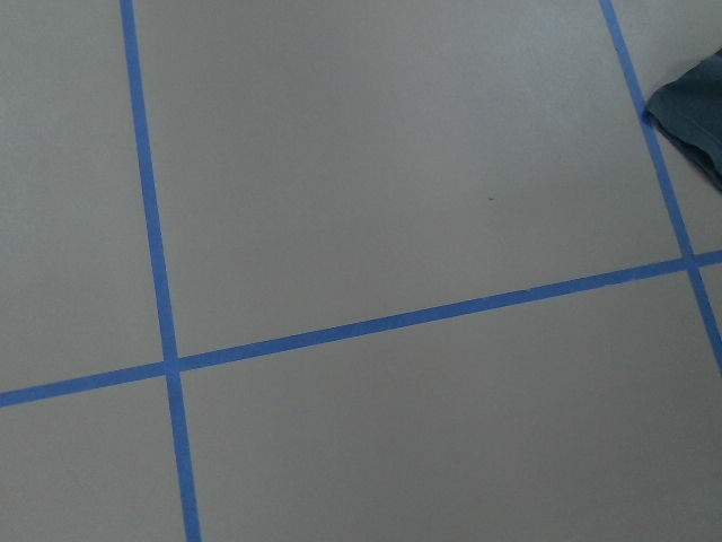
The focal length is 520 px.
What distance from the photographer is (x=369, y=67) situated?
429mm

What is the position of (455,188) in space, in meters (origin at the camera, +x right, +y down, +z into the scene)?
(0.074, -0.068, 0.413)

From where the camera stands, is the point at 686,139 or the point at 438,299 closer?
the point at 438,299

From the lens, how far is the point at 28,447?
14.25 inches

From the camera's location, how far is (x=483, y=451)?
37.7cm

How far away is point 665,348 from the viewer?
39.7 cm

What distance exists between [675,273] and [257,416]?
1.102ft

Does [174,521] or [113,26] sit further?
[113,26]

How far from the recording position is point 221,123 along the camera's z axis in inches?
16.28

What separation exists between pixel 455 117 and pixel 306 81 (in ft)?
0.41

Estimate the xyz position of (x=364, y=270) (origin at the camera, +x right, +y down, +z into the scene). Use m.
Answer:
(0.003, -0.003, 0.397)

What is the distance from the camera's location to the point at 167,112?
413mm

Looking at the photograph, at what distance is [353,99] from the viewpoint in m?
0.42

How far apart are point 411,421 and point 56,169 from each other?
32.7cm

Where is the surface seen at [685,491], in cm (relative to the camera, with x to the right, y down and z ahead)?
(23.5, 15.8, 37.8)

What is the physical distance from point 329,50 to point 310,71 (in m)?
0.03

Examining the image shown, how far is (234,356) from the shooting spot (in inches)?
14.98

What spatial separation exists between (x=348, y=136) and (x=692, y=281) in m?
0.29

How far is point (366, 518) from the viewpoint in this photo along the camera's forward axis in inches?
14.34

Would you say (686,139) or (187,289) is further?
(686,139)

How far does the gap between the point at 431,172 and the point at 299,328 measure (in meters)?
0.16
